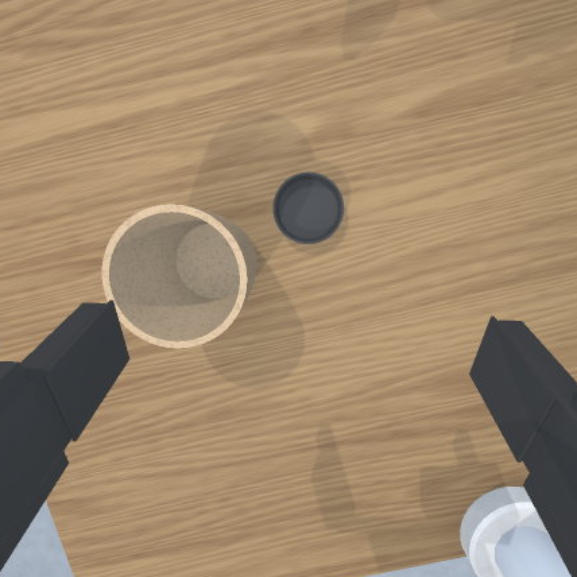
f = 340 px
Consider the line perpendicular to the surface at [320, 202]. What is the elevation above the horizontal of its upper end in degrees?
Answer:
90°
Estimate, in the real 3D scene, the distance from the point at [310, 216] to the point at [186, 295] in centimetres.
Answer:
11.6 cm
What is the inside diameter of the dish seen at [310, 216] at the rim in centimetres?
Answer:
5.1 cm
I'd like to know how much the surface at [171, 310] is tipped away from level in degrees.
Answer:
86°
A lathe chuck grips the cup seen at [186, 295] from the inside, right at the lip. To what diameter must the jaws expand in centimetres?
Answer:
7.3 cm
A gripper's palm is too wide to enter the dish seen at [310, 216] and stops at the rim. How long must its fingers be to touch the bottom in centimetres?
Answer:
1.2 cm
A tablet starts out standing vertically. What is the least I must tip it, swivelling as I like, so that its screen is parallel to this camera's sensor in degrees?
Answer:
79°
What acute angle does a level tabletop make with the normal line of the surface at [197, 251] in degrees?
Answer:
90°
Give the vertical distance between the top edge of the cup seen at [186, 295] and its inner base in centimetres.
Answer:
8.6 cm
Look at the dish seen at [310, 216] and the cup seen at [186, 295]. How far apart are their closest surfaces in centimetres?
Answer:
2.3 cm
